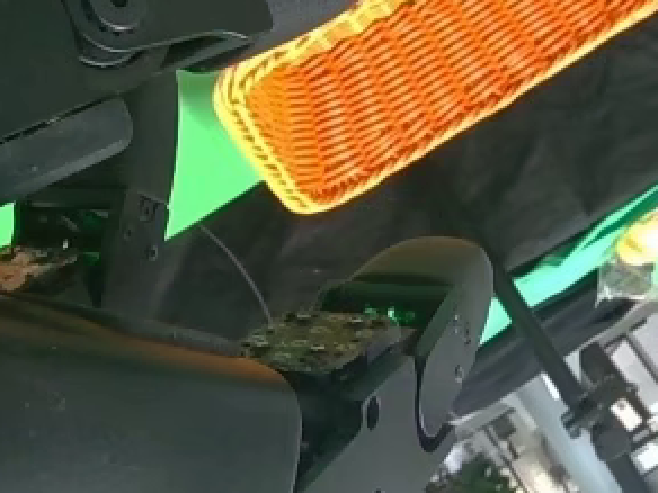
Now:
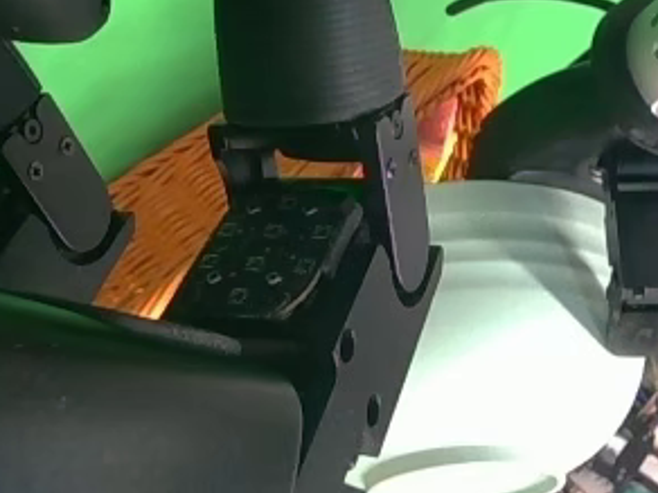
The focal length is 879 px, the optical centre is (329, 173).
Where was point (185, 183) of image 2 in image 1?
out of view
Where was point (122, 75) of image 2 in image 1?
out of view
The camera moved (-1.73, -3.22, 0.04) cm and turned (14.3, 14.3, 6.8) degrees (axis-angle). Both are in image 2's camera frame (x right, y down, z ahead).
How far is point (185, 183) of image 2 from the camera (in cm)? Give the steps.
Same point in image 1: out of view, so can't triangulate
Depth ≈ 43.3 cm
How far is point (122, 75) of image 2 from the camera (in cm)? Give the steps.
Same point in image 1: out of view, so can't triangulate
Depth ≈ 39.4 cm
